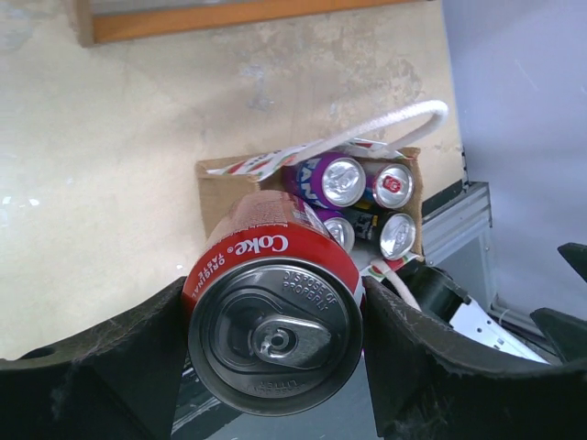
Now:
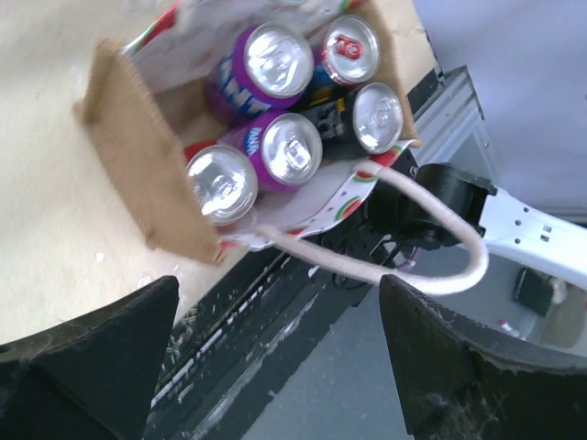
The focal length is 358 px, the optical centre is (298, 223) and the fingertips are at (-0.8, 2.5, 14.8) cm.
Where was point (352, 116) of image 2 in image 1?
[380, 232]
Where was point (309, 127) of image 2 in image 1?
[349, 228]
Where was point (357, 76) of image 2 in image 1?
[391, 203]
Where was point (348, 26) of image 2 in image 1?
[397, 169]
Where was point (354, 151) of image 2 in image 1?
[375, 251]
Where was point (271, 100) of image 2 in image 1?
[330, 205]
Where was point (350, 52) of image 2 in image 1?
[392, 188]
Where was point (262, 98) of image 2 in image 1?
[324, 202]
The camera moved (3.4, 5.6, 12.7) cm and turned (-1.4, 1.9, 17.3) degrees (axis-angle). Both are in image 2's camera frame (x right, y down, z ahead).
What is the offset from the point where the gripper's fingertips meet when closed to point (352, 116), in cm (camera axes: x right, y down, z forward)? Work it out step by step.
Match in image 1: (380, 232)
Lens distortion: small
With the camera's turn undone = (380, 232) rotated by (1.4, -1.9, -17.3) degrees = (365, 200)
Parallax in y = 200 − 116 = 84 px
Pixels from centre = 200 − 223 = -23 px
Depth = (focal length × move down − pixels from centre × move ahead) / parallax = (358 × 5.6 − (-23) × 12.7) / 84 = (2004.8 − (-292.1)) / 84 = 2296.9 / 84 = 27.3 cm
Right of the camera = (x − centre x) × depth / focal length = (352 − 298) × 27.3 / 358 = 4.1 cm
Down from the camera = (y − centre y) × depth / focal length = (116 − 223) × 27.3 / 358 = -8.2 cm
Offset = (right, down, depth) − fingertips = (4.1, -8.2, 27.3) − (-0.8, 2.5, 14.8) = (4.9, -10.7, 12.5) cm
If I closed now, would that point be between the fingertips? no
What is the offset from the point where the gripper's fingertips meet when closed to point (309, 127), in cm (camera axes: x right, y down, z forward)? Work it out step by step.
Match in image 1: (349, 228)
Lens distortion: small
With the camera's turn undone = (349, 228) rotated by (1.4, -1.9, -17.3) degrees = (335, 206)
Parallax in y = 206 − 127 = 79 px
Pixels from centre = 206 − 223 = -17 px
Depth = (focal length × move down − pixels from centre × move ahead) / parallax = (358 × 5.6 − (-17) × 12.7) / 79 = (2004.8 − (-215.9)) / 79 = 2220.7 / 79 = 28.1 cm
Right of the camera = (x − centre x) × depth / focal length = (309 − 298) × 28.1 / 358 = 0.9 cm
Down from the camera = (y − centre y) × depth / focal length = (127 − 223) × 28.1 / 358 = -7.5 cm
Offset = (right, down, depth) − fingertips = (0.9, -7.5, 28.1) − (-0.8, 2.5, 14.8) = (1.7, -10.0, 13.3) cm
If I closed now, would that point be between the fingertips? no
